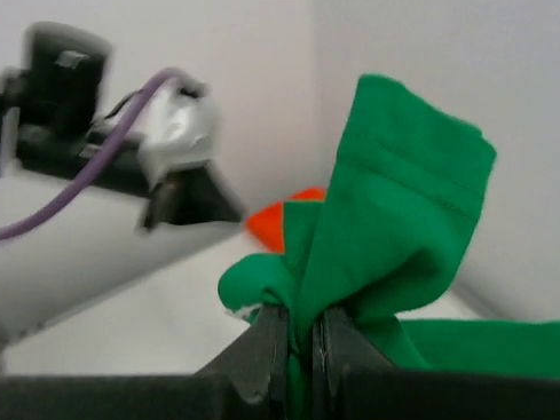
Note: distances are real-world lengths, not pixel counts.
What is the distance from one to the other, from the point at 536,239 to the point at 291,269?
2.048ft

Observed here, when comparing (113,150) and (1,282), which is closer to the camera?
(113,150)

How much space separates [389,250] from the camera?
0.118 meters

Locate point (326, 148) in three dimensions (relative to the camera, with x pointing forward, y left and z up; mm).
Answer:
(1073, -112, 146)

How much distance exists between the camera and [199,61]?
0.834 m

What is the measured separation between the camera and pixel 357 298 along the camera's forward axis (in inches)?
4.91

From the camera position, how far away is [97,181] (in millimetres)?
372

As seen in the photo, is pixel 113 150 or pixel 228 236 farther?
pixel 228 236

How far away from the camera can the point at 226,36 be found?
833mm

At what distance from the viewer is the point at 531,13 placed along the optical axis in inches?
20.70

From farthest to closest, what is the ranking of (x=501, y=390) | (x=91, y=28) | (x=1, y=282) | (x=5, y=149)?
(x=1, y=282), (x=91, y=28), (x=5, y=149), (x=501, y=390)

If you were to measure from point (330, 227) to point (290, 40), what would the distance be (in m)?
0.854

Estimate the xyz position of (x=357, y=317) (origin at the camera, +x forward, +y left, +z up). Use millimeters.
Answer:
(127, -22, -31)

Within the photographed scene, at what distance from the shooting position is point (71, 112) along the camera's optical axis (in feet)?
1.123

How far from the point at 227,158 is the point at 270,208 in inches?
5.67

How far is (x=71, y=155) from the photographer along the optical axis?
0.356m

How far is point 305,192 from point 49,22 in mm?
585

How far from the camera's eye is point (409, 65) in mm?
730

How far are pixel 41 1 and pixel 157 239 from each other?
1.610ft

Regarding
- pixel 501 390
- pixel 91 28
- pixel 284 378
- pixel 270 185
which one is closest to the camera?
pixel 501 390

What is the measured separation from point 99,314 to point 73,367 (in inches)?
4.27

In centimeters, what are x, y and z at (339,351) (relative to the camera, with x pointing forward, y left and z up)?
(8.9, -1.2, -2.9)

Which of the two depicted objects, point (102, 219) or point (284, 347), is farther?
point (102, 219)
